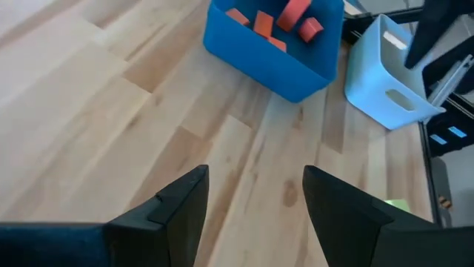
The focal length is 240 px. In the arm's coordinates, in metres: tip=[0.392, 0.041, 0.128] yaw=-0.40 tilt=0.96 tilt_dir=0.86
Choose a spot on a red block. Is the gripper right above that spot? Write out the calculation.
Red block: at (309, 28)
Going straight down, the gripper lands at: (190, 229)
Gap right in the picture ≈ 0.175 m
Gap up in the picture ≈ 0.349 m
Picture right, in the arm's axes = (cos(yaw), sin(yaw)) = (cos(-0.40), sin(-0.40)) = (0.921, -0.389)
Picture up, in the arm's axes = (-sin(yaw), cos(yaw)) = (0.389, 0.921)
Move = gap right * picture right + gap up * picture up = 0.175 * (0.921, -0.389) + 0.349 * (0.389, 0.921) = (0.297, 0.253) m
Goal = tip + move = (0.392, 0.041) + (0.297, 0.253) = (0.689, 0.294) m
Length of the move = sqrt(0.297^2 + 0.253^2) = 0.390 m
Lined up (within 0.02 m)? 0.390 >= 0.02, so no
